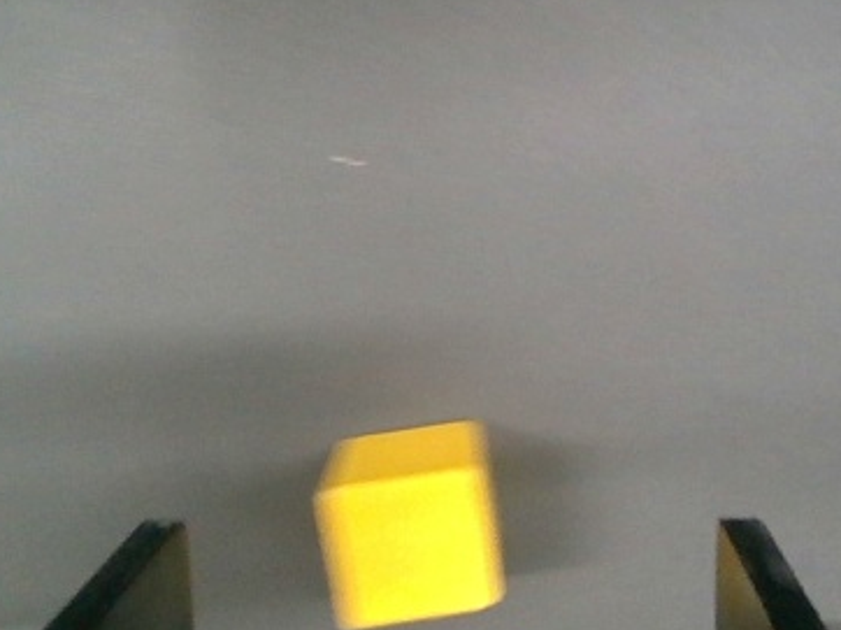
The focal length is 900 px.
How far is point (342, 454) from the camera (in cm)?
33.9
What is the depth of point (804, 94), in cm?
33.2
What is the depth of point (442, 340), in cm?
33.6
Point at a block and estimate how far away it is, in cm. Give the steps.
Pixel: (412, 524)
Endpoints: (393, 430), (423, 618)
Size in the image = √((423 − 393)² + (618 − 430)²) = 190 px
True size ≈ 6.6 cm
Distance from the camera = focal length × true size / size in the image = 900 × 6.6 / 190 = 31.3 cm
